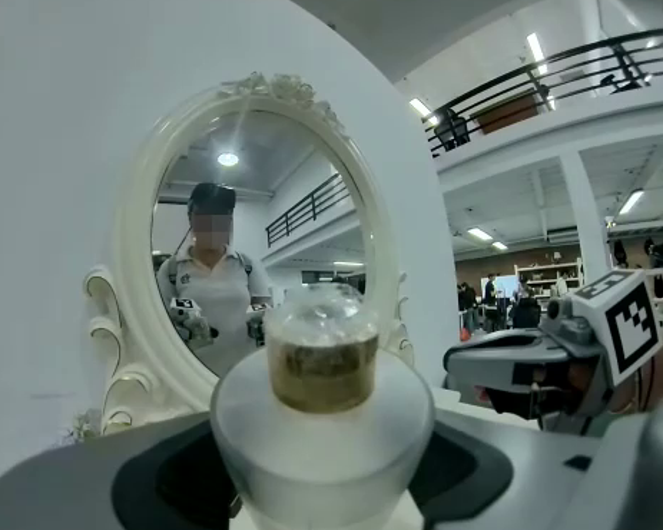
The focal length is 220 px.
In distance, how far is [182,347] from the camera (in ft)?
0.76

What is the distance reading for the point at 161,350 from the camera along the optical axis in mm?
205

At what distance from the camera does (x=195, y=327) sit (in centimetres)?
26.8

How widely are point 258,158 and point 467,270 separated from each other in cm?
567.1

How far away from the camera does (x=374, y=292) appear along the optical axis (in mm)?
506

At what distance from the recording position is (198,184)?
1.026 feet

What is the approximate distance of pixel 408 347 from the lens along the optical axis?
0.52 metres

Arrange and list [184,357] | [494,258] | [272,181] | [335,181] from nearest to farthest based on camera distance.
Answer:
[184,357] → [272,181] → [335,181] → [494,258]

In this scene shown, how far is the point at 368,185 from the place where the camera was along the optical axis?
1.715 feet

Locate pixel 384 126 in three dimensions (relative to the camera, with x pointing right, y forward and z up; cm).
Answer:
(18.5, 69.5, 47.8)

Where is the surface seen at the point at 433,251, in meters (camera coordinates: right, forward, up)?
(0.367, 0.758, 0.055)

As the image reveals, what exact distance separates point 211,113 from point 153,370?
0.40 metres

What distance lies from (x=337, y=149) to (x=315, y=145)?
5.1cm

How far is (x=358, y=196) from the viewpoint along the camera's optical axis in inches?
21.20

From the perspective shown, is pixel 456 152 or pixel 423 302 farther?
pixel 456 152

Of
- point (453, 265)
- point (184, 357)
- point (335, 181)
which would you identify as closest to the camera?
point (184, 357)

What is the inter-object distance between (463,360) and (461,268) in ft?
18.78

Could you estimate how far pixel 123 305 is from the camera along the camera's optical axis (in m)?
0.19

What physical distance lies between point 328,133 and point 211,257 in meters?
0.38

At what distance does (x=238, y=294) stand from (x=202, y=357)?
11.4 centimetres

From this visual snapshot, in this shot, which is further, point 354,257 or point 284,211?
point 354,257

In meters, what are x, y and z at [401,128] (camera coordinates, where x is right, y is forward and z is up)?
(0.283, 0.804, 0.552)
